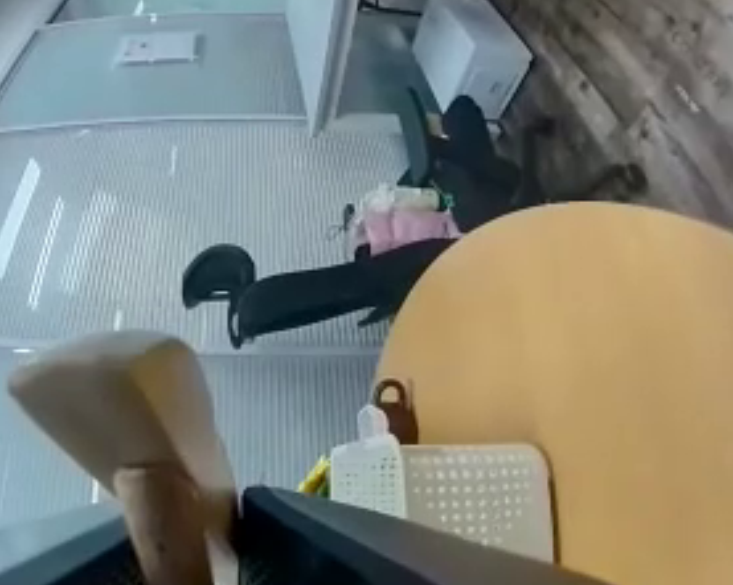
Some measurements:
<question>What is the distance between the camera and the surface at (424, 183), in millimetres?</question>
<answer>approximately 838 mm</answer>
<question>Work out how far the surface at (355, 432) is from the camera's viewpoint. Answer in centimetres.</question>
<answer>approximately 111.9 cm</answer>
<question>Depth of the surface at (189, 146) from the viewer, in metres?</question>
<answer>approximately 1.423 m</answer>
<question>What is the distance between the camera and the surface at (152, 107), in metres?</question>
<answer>approximately 1.486 m</answer>
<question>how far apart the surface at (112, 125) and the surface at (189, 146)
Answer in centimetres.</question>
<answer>approximately 39.2 cm</answer>
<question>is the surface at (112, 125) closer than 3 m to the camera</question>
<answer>yes</answer>
